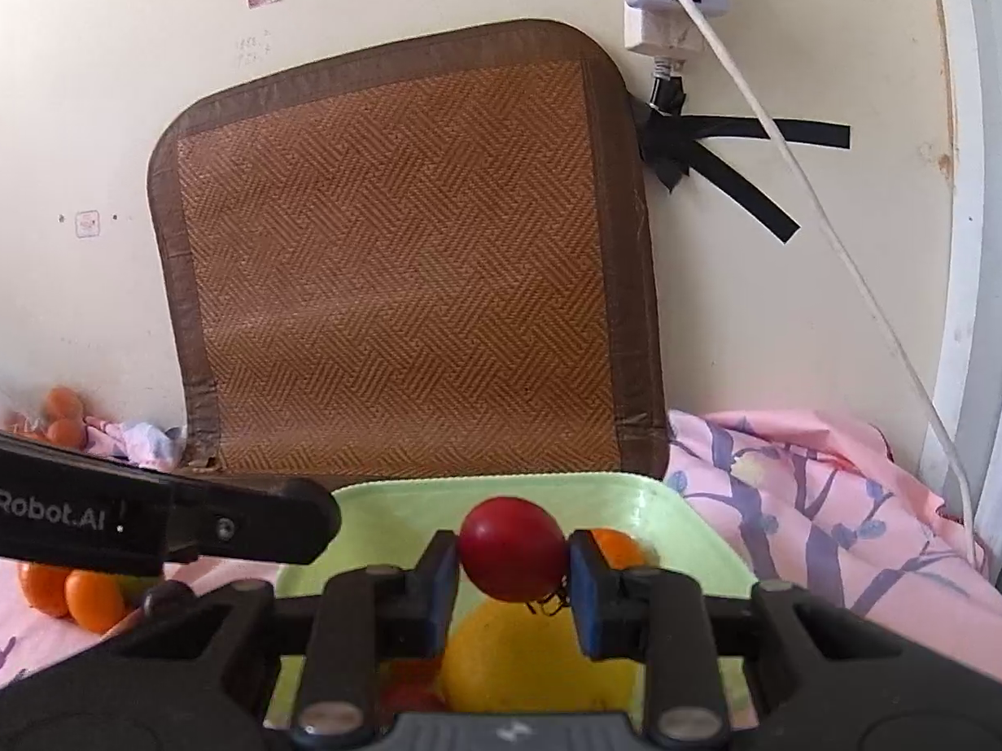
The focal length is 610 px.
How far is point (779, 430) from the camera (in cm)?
41.9
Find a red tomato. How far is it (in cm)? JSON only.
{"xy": [512, 545], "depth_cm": 13.8}
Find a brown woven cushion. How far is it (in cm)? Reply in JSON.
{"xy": [403, 240], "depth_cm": 42.4}
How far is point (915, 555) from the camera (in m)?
0.303
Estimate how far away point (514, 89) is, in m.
0.381
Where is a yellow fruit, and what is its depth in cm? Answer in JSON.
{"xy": [507, 659], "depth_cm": 17.2}
